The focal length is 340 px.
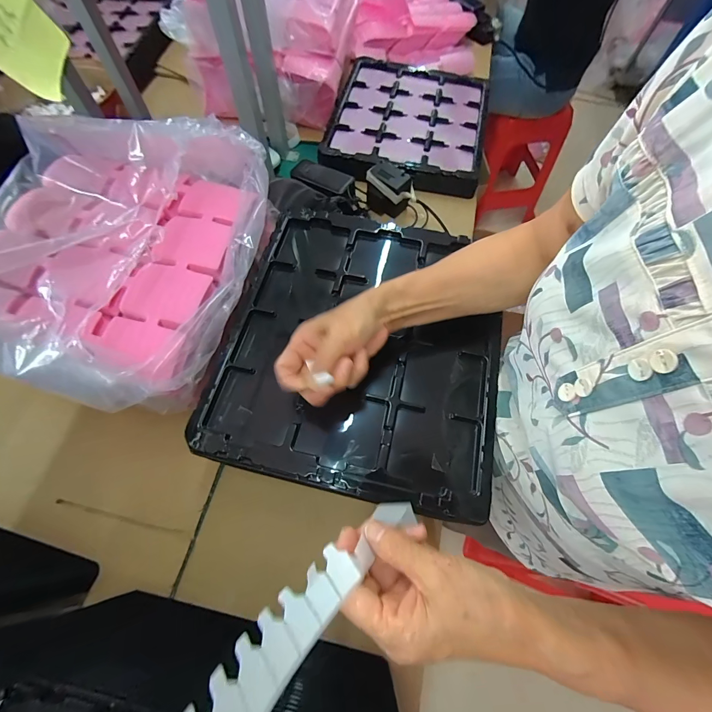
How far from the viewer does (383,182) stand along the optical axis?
63.6 centimetres

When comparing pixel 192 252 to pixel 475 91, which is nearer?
pixel 192 252

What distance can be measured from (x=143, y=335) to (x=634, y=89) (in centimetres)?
251.1

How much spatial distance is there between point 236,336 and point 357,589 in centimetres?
31.1

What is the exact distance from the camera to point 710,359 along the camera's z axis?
0.157 meters

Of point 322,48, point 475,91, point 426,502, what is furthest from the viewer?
point 475,91

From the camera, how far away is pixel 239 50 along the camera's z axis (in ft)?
2.417

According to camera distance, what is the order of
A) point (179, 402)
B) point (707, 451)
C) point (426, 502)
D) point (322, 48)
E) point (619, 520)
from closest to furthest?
point (707, 451), point (619, 520), point (426, 502), point (179, 402), point (322, 48)

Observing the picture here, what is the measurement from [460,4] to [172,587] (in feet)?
4.722

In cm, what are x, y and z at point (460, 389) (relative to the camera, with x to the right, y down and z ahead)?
(16.4, 5.2, 53.1)

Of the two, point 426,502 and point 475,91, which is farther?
point 475,91

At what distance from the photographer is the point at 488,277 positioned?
0.366 meters

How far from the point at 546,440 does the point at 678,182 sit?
0.597 feet

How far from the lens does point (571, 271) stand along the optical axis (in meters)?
0.240

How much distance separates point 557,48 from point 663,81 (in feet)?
4.138

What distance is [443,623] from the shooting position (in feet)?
0.659

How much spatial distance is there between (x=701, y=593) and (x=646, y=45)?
2.592 metres

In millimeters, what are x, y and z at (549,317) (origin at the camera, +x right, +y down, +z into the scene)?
(144, -29, 252)

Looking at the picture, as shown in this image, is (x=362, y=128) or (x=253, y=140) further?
(x=362, y=128)

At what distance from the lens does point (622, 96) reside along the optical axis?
179.8 cm

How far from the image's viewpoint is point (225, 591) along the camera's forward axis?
426 mm

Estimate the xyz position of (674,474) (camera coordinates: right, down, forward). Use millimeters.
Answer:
(162, 60, 172)

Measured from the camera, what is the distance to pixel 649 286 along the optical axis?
186 millimetres
